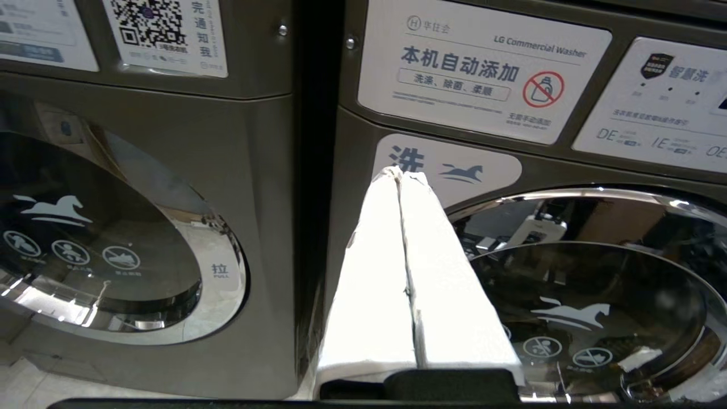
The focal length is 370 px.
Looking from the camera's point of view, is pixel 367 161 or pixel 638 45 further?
pixel 367 161

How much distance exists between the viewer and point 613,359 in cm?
65.0

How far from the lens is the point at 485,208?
1.396 feet

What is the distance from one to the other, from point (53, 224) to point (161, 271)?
6.47 inches

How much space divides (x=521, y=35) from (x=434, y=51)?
0.07 metres

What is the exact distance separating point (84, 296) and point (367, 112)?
66.3 centimetres

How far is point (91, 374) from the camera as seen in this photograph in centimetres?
94.1

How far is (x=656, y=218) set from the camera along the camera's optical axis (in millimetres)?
413

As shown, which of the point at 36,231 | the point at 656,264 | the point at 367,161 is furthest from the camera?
the point at 36,231

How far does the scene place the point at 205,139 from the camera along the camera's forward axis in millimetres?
413

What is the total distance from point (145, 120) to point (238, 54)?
0.450 ft

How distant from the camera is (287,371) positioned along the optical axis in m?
0.86

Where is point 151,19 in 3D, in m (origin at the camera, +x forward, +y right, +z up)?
(0.328, -0.187, 0.168)

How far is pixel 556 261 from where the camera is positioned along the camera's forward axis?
19.12 inches

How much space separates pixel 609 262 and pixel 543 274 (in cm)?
8.1

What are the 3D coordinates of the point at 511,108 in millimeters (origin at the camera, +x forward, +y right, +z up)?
(338, 138, 91)

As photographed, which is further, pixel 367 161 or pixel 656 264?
pixel 656 264

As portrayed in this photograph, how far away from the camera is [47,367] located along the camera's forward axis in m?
0.94

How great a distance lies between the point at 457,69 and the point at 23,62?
16.33 inches

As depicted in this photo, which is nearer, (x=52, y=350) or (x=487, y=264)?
(x=487, y=264)

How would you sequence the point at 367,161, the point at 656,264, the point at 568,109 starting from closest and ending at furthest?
the point at 568,109 → the point at 367,161 → the point at 656,264

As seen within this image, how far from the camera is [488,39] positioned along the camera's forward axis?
0.987 ft

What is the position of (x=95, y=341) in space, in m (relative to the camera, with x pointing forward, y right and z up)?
(0.793, -0.575, -0.291)
